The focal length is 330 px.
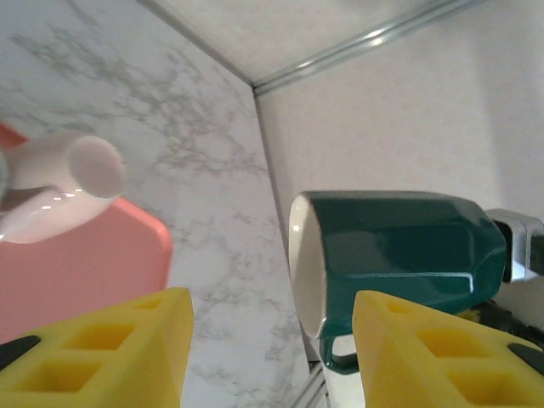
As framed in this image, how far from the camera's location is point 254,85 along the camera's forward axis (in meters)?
0.90

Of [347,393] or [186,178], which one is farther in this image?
[347,393]

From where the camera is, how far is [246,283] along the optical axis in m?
0.59

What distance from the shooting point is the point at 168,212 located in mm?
462

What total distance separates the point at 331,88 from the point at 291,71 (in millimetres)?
117

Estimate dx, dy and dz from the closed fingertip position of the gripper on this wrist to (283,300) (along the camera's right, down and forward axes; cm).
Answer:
(2.6, 18.0, 61.6)

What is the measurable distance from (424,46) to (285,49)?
316 millimetres

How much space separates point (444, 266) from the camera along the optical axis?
0.17 meters

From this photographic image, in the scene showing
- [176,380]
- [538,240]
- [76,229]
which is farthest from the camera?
[76,229]

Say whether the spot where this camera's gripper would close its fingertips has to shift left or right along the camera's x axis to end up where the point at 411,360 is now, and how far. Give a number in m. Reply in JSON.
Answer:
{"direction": "right", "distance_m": 0.024}

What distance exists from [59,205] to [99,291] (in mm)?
137

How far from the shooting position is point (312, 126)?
0.85 metres

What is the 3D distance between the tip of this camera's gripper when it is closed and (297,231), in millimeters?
108

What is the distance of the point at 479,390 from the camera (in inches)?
2.32

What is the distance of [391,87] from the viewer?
77.3 centimetres

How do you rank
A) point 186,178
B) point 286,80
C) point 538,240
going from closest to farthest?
point 538,240 → point 186,178 → point 286,80

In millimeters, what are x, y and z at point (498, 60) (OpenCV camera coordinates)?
(471, -293, 681)

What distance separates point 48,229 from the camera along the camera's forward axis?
0.861ft

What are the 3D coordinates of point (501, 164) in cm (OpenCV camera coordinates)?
(46.9, -7.8, 67.1)

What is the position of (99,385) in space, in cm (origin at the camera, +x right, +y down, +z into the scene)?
(-2.7, 2.9, 5.2)

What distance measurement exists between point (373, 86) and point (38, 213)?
749mm

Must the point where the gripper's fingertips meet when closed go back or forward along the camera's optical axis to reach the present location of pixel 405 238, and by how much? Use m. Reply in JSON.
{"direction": "forward", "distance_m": 0.076}

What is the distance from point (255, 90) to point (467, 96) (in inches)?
20.17

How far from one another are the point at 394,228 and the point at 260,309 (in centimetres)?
49.1

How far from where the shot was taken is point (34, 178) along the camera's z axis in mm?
228

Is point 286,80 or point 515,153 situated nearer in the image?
point 515,153

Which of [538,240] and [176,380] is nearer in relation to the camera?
[176,380]
